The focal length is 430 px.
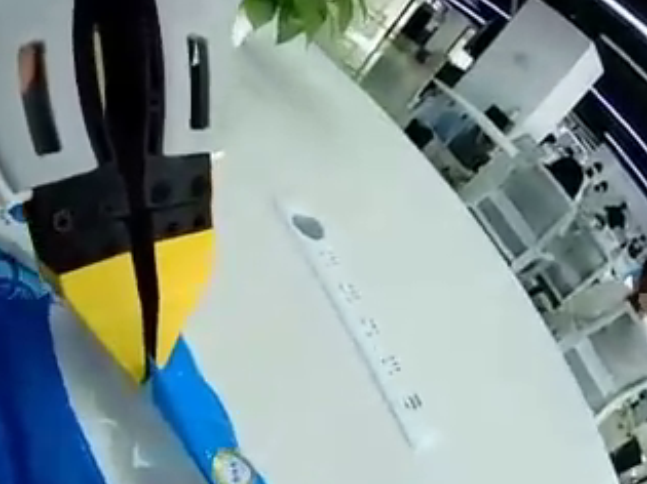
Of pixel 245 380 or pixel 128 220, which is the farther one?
pixel 245 380

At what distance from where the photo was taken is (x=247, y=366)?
0.958 ft

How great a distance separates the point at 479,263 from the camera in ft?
2.504

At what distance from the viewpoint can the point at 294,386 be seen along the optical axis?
0.307 metres

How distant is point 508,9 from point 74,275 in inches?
254.49

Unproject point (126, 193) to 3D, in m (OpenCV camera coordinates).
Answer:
(-0.048, -0.013, 0.099)

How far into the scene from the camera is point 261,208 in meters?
0.438

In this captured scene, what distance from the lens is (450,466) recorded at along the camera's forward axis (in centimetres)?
35.7

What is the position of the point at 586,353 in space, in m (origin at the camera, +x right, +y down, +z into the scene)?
(1.296, 0.475, 1.764)

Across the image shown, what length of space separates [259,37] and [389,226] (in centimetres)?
63.0

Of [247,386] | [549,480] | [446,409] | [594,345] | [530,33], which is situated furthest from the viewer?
[530,33]

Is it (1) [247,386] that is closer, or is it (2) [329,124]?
(1) [247,386]

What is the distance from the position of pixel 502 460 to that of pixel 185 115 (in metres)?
0.480

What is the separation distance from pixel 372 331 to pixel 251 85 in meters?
0.465

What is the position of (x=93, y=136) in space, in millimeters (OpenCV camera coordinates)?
(-53, -27, 91)

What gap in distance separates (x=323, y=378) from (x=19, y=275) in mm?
238

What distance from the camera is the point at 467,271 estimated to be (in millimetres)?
691

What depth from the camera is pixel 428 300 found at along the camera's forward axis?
20.91 inches

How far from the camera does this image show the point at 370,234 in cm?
54.9

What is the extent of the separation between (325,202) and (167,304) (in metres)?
0.422

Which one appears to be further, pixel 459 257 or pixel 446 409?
pixel 459 257

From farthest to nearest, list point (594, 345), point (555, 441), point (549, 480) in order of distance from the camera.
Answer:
1. point (594, 345)
2. point (555, 441)
3. point (549, 480)

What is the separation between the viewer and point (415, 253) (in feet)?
1.965
